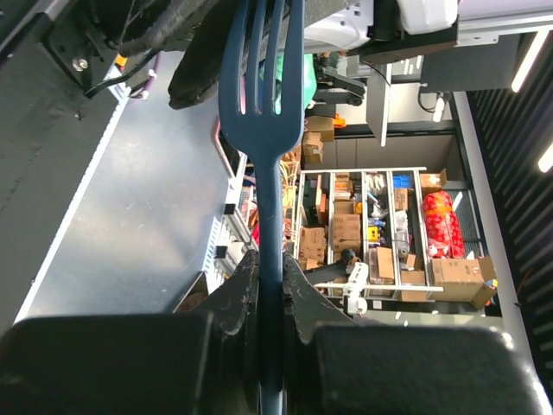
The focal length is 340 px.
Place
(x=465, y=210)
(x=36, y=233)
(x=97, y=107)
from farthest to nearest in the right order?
(x=465, y=210), (x=97, y=107), (x=36, y=233)

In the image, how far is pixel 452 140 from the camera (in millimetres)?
3984

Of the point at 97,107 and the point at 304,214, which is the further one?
the point at 304,214

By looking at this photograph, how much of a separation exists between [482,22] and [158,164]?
2.457 ft

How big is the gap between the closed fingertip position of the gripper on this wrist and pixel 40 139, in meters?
0.293

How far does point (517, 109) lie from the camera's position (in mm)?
3215

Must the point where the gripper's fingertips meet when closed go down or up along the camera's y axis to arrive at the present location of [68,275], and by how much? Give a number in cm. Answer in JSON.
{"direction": "down", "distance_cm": 4.9}

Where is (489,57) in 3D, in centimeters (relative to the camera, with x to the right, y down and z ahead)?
(60.7, -43.9, 95.6)

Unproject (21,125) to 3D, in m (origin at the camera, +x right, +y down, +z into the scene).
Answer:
(-0.230, -0.076, 0.298)

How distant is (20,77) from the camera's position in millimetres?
299

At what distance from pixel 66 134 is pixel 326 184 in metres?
3.881

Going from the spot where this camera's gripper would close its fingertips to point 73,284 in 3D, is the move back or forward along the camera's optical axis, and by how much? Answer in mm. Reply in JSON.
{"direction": "forward", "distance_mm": 206}

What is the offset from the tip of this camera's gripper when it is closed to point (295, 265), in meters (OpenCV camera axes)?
(0.008, 0.000, -0.033)

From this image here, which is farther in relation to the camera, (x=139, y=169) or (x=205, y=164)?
(x=205, y=164)

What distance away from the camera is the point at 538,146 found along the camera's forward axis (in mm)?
2957

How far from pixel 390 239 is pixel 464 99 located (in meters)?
1.969

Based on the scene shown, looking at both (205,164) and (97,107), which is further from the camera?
(205,164)

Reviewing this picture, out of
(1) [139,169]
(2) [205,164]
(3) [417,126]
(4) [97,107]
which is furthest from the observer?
(3) [417,126]

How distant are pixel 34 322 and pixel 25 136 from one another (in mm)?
346

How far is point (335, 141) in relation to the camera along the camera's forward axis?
411.9 centimetres

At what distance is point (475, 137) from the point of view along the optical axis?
385.4cm

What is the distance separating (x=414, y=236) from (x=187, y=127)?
3491 millimetres

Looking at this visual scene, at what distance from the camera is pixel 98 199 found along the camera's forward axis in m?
0.394

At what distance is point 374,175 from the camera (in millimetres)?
4024

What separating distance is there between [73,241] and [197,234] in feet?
1.000

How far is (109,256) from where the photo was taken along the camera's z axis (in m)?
0.411

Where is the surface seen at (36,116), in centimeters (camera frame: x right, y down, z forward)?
(-22.7, -8.9, 31.3)
